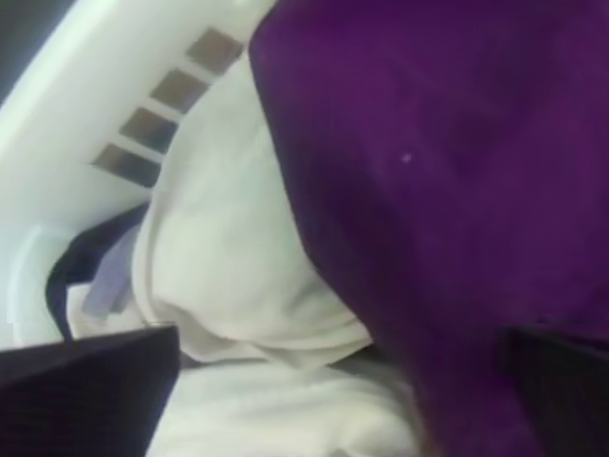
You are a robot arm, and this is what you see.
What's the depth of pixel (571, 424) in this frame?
Around 8 cm.
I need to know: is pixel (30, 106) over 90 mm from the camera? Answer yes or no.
Yes.
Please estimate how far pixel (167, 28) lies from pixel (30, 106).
Estimated: 6 cm.
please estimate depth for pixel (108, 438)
It's about 8 cm away.
